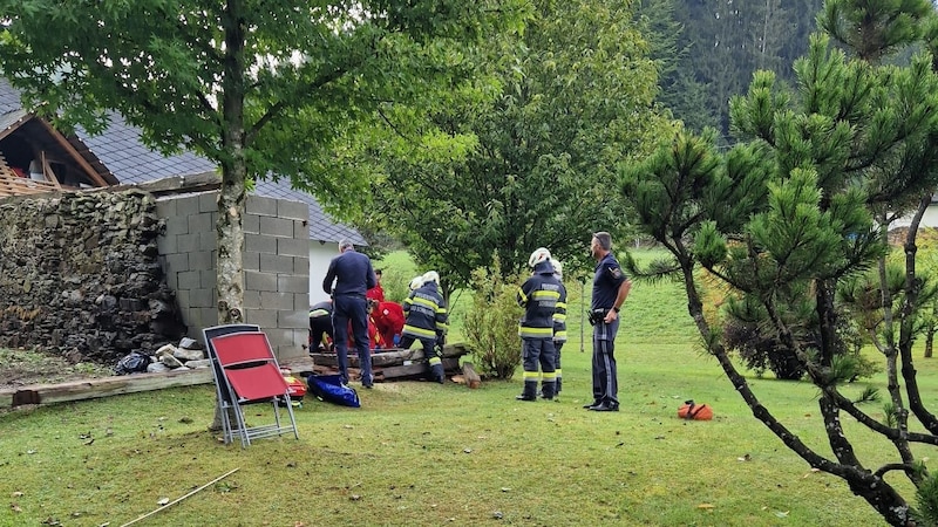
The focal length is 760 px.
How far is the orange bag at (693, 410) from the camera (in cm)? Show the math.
Opposite edges: (677, 410), (713, 413)
Actual size ≈ 39.6 cm
Size in the image = √((713 - 677)² + (413 - 410)²) = 36 px
Distance = focal length × actual size / size in the image = 760 × 39.6 / 36 = 836.0 cm
